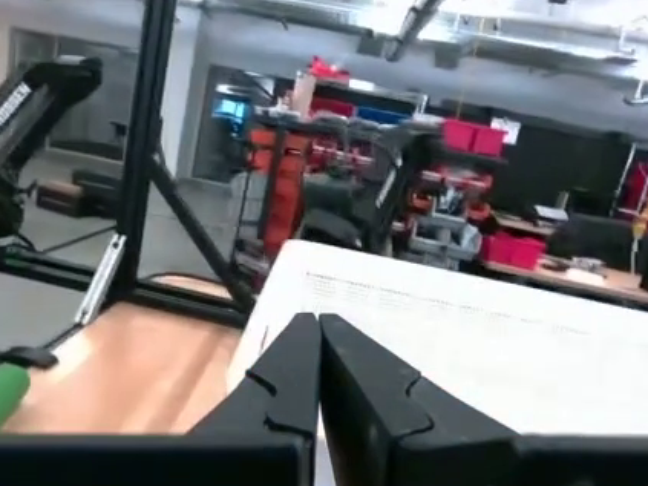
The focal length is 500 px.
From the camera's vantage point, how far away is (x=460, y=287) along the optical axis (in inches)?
17.21

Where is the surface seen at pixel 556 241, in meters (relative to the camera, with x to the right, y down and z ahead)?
(1.160, -0.007, 2.636)

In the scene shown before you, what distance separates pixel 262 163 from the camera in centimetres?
245.1

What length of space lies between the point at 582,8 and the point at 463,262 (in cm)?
254.1

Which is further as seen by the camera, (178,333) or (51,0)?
(51,0)

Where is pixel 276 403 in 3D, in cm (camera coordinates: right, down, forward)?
(-0.6, 2.1, 6.4)

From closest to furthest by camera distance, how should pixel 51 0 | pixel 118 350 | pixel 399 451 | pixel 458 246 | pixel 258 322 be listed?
1. pixel 399 451
2. pixel 258 322
3. pixel 118 350
4. pixel 458 246
5. pixel 51 0

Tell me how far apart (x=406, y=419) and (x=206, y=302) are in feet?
2.464

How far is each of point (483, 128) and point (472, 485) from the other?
7.134ft

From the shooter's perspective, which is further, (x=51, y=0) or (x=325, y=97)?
(x=51, y=0)

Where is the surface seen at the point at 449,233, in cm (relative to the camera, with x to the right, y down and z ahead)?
(53.3, -3.9, 221.6)

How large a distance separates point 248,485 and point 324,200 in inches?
23.24

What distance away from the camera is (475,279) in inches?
17.22

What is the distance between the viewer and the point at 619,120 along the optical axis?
3.982 m

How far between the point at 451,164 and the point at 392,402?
2.104m

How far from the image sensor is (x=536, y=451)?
35 millimetres

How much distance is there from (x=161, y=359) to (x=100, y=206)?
11.043ft

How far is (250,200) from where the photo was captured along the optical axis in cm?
252.2

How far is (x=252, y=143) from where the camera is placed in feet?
8.247

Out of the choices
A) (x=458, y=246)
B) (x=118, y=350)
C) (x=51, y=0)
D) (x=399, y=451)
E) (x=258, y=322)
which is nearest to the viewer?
(x=399, y=451)

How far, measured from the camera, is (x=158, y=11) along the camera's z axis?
659 millimetres

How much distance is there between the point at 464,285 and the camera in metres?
0.437

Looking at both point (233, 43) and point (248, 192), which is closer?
point (248, 192)
